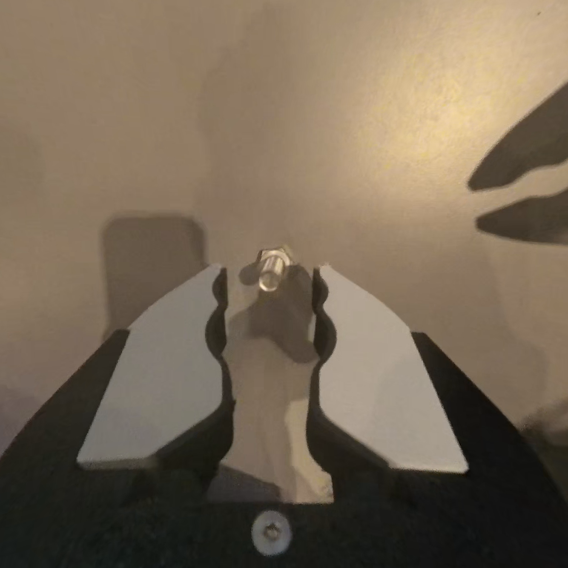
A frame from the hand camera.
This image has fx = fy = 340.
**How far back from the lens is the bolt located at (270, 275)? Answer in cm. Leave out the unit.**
15.4

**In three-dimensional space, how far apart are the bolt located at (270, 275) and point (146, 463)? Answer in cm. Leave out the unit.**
10.2

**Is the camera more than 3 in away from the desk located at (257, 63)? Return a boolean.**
True

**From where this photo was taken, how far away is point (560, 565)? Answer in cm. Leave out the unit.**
5.1

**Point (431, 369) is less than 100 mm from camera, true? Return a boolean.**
True

